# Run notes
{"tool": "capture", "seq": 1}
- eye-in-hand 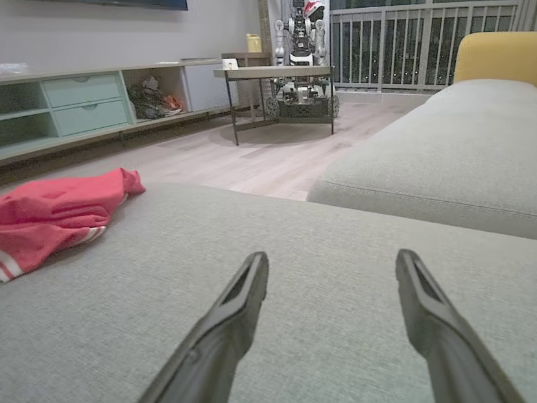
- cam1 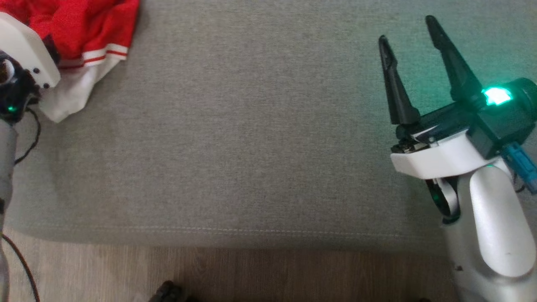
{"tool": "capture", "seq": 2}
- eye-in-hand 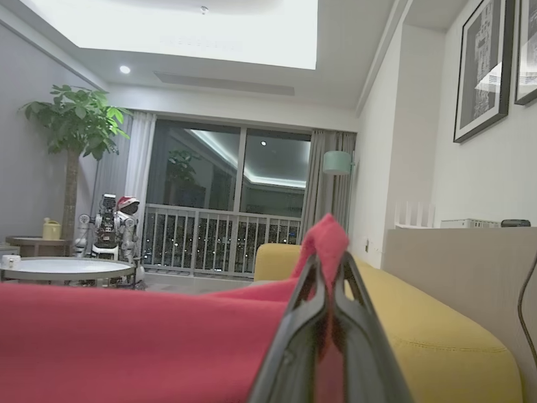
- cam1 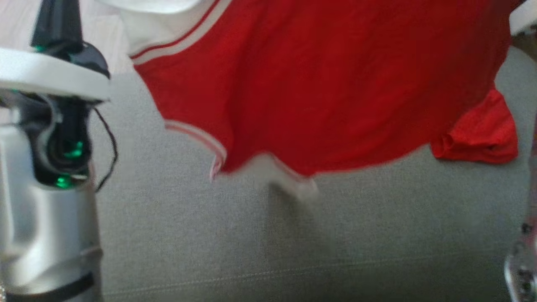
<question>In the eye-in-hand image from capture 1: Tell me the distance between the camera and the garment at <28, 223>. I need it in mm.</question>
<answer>313</answer>
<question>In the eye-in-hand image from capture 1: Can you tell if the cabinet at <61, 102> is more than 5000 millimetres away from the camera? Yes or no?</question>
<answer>no</answer>
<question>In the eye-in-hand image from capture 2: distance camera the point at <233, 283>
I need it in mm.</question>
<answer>3568</answer>
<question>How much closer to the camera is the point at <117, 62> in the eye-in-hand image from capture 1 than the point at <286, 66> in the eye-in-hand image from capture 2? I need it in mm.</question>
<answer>626</answer>
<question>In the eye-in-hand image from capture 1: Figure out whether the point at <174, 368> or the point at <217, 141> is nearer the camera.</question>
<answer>point at <174, 368></answer>
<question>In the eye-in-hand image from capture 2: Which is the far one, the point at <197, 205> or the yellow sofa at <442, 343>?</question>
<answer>point at <197, 205></answer>
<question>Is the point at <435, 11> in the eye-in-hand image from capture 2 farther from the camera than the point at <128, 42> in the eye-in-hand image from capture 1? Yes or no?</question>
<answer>no</answer>
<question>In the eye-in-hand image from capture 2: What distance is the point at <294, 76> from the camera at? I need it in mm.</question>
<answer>3124</answer>
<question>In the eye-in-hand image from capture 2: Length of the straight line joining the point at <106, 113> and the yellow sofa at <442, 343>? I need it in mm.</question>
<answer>2942</answer>
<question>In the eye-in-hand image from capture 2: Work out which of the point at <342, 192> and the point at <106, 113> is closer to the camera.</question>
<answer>point at <106, 113></answer>
